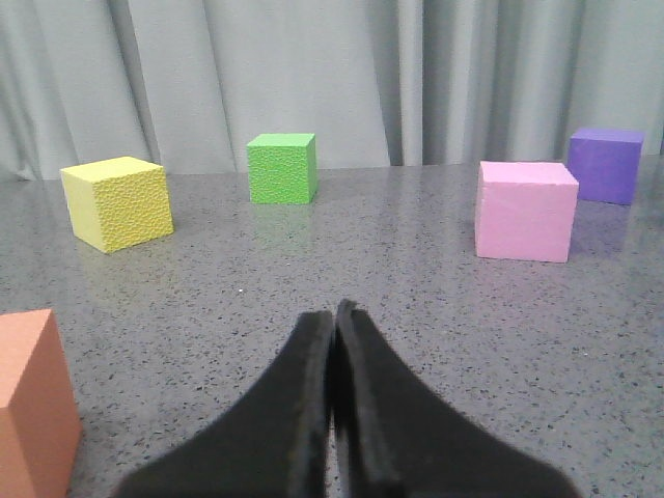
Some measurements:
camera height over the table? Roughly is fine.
16 centimeters.

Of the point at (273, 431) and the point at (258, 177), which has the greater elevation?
The point at (273, 431).

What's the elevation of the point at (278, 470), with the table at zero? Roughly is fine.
11 centimeters.

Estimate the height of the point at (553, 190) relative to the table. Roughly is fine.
5 centimeters.

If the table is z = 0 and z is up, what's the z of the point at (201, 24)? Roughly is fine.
17 centimeters.

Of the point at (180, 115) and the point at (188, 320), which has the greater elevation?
The point at (180, 115).

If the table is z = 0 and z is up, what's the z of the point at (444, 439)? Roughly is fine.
11 centimeters.

